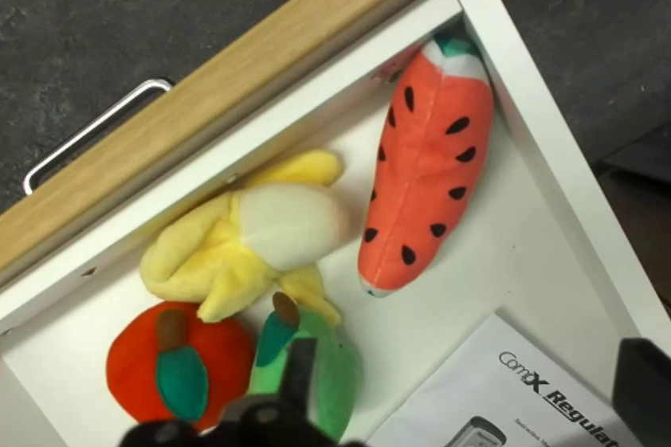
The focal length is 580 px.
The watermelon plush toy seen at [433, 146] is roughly 0.051 m across.
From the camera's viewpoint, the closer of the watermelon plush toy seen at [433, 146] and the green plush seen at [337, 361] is the watermelon plush toy.
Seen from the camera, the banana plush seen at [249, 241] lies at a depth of 0.296 m.
